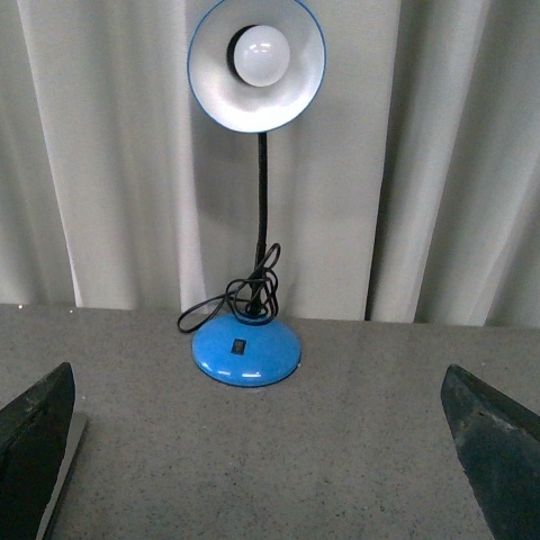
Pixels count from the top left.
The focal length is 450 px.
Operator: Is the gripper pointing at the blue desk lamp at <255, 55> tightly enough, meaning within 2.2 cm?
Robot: Nope.
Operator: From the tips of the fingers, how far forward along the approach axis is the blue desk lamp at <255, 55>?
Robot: About 336 mm, forward only.
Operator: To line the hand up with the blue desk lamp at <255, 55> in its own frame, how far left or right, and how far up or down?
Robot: The gripper should go 26 mm to the right and 43 mm up.
